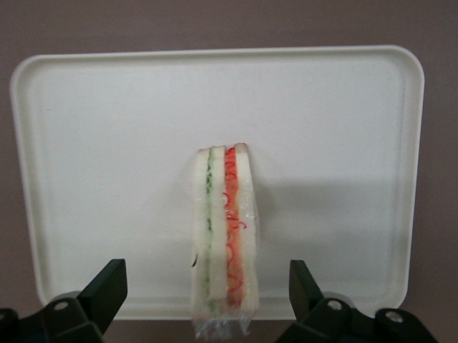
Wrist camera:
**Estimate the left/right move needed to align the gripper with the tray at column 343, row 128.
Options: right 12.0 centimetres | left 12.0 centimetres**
right 12.0 centimetres

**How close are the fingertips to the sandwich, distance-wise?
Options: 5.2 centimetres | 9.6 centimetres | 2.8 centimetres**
5.2 centimetres

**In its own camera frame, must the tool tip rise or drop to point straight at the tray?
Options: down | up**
up

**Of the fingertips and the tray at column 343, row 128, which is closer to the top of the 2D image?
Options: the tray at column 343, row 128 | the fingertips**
the tray at column 343, row 128

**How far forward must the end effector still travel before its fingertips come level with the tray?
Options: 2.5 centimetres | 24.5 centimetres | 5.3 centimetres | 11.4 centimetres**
11.4 centimetres

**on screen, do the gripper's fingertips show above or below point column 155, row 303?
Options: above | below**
above

